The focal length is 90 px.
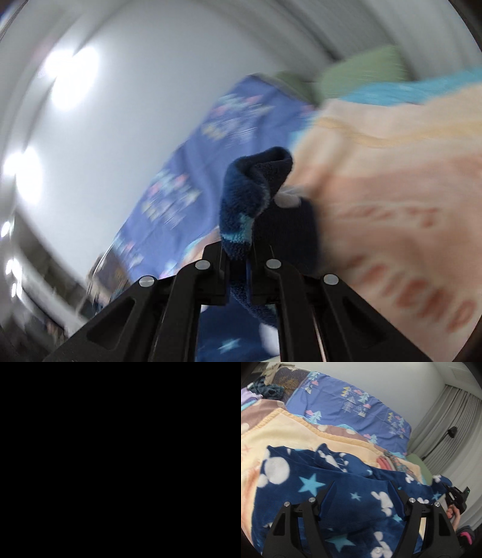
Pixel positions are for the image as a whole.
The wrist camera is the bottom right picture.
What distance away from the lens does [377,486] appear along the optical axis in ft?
0.790

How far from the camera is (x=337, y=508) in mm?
132

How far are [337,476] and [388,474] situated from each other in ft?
0.607

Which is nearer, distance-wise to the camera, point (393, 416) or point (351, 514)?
point (351, 514)

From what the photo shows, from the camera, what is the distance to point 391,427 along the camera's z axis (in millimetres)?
1012

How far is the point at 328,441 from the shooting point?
0.449m

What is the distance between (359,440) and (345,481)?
368 millimetres

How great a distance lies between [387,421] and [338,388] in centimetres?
63.1

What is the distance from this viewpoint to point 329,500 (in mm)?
86

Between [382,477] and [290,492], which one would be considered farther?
[382,477]

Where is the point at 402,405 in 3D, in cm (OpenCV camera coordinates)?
(55.3, -71.5, 103.8)

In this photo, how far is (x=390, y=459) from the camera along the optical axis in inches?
18.80

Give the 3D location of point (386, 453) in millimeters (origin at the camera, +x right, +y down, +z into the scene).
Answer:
(152, -28, 545)

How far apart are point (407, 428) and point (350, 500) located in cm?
125.0

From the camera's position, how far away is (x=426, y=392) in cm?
92.1

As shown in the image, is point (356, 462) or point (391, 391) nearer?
point (356, 462)

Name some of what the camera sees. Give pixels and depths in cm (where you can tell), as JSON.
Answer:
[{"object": "cream blanket", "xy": [290, 433], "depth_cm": 29.5}, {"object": "bed", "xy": [346, 411], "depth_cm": 76.3}, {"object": "plain white wall", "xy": [376, 377]}, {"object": "green pillow", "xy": [420, 464]}, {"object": "blue sheet", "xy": [337, 400], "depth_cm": 70.1}]

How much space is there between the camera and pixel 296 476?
131mm
